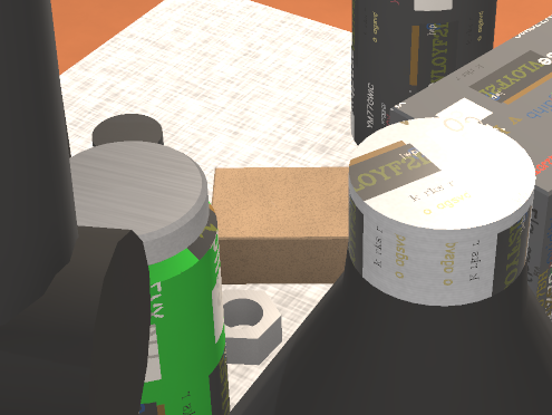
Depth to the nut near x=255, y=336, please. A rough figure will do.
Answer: 61 cm
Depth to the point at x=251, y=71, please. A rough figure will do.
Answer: 81 cm
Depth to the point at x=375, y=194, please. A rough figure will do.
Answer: 22 cm
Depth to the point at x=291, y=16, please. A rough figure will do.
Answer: 86 cm
